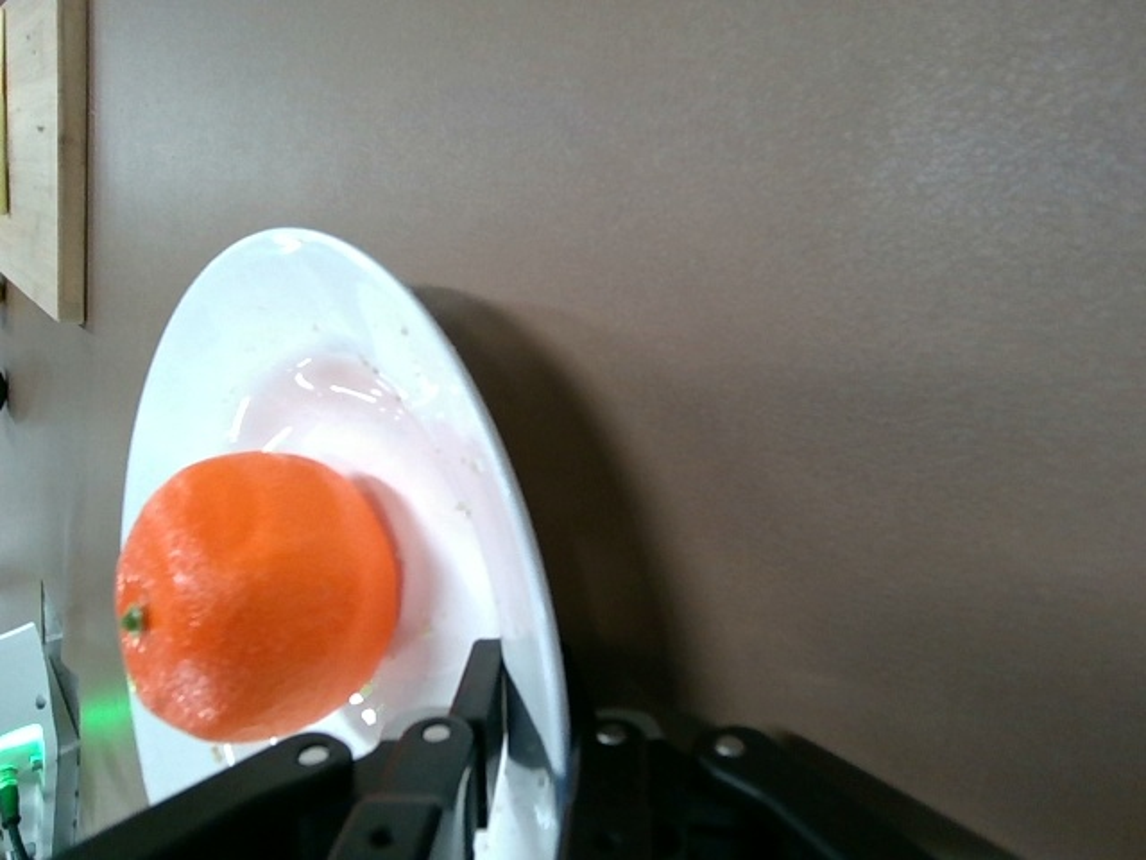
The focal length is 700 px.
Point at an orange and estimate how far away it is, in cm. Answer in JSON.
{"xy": [256, 574], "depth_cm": 15.8}
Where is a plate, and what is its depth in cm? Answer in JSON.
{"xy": [296, 350], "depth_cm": 20.2}
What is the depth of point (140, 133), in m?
0.385
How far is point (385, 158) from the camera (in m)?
0.205
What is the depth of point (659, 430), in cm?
13.8
